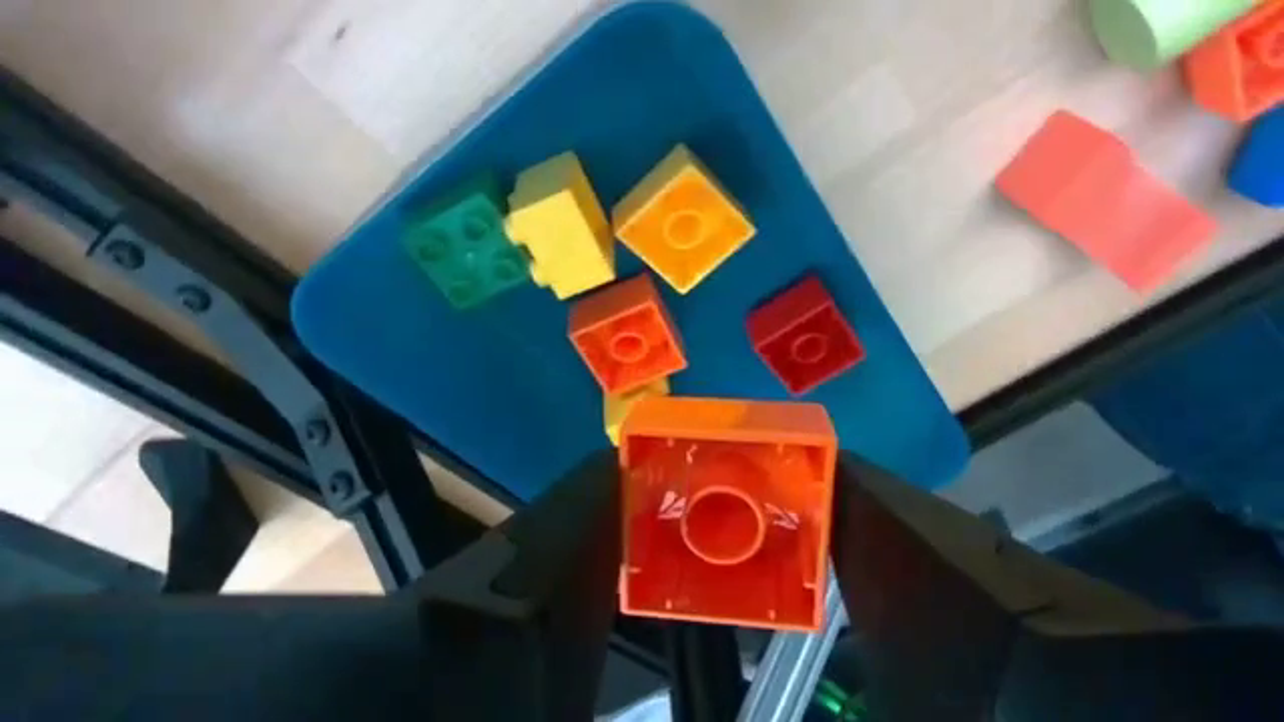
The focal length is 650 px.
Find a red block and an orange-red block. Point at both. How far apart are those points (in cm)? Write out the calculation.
Red block: at (809, 349), depth ≈ 23.7 cm
Orange-red block: at (1076, 181), depth ≈ 19.8 cm
Gap across the image ≈ 8.9 cm
Depth gap = 23.7 - 19.8 = 3.9 cm
Straight-line distance = sqrt(gap across the image^2 + depth gap^2) = sqrt(8.9^2 + 3.9^2) = 9.7 cm
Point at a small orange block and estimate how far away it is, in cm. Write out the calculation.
Position in the image: (626, 339)
Edges: (582, 355), (668, 317)
Size in pixels = sqrt((668 - 582)^2 + (355 - 317)^2) = 94 px
True size ≈ 3.3 cm
Distance from the camera = focal length * true size / size in pixels = 650 * 3.3 / 94 = 22.8 cm
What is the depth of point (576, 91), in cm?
19.4
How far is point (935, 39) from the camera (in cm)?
19.6
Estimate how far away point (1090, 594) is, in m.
0.060
